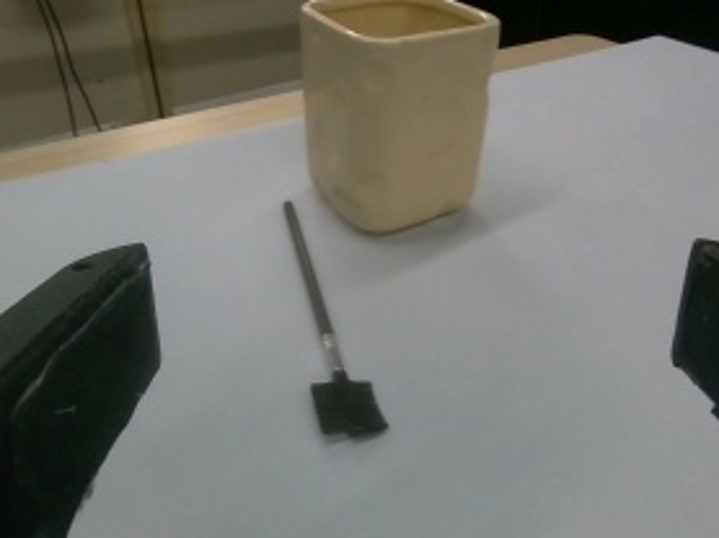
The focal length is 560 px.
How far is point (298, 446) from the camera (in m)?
0.201
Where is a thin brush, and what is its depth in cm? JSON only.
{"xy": [324, 322], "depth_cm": 25.1}
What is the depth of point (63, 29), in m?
1.241
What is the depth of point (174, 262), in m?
0.286
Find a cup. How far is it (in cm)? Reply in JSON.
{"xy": [399, 107], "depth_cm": 25.8}
